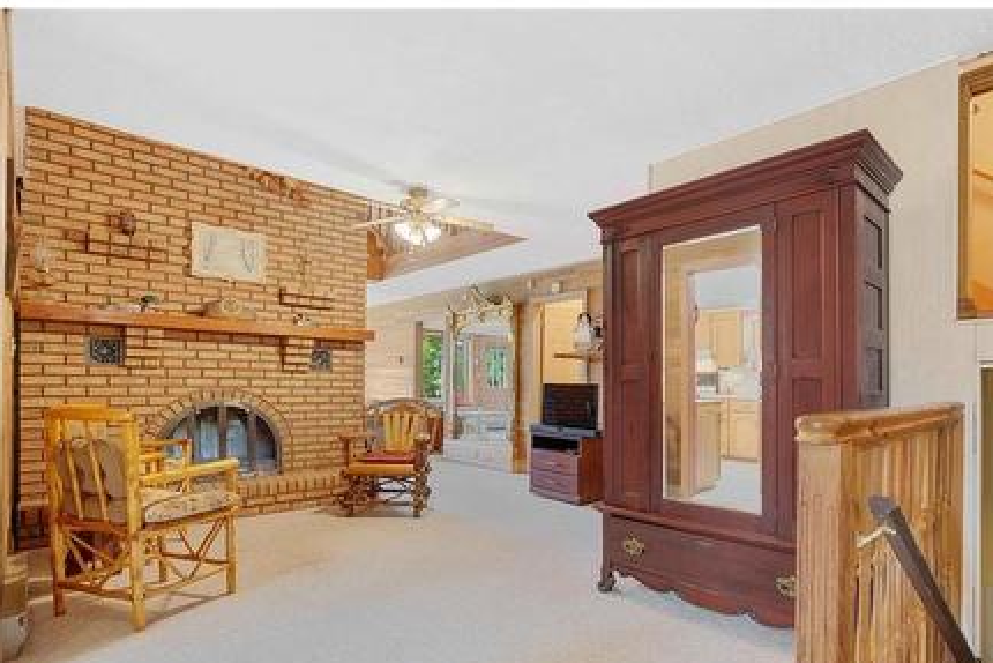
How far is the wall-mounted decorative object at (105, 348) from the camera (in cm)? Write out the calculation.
Edges: (86, 350), (125, 350)
True size: about 25.1 cm
Apparent size = 125 - 86 = 39 px
Focal length: about 560 px
Distance = focal length * true size / apparent size = 560 * 25.1 / 39 = 360.4 cm
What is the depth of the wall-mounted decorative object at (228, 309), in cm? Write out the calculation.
Edges: (202, 310), (256, 311)
True size: about 39.3 cm
Apparent size = sqrt((256 - 202)^2 + (311 - 310)^2) = 54 px
Distance = focal length * true size / apparent size = 560 * 39.3 / 54 = 407.6 cm
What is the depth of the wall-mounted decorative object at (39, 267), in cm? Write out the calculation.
Edges: (40, 238), (40, 289)
True size: about 29.9 cm
Apparent size = 289 - 238 = 51 px
Distance = focal length * true size / apparent size = 560 * 29.9 / 51 = 328.3 cm
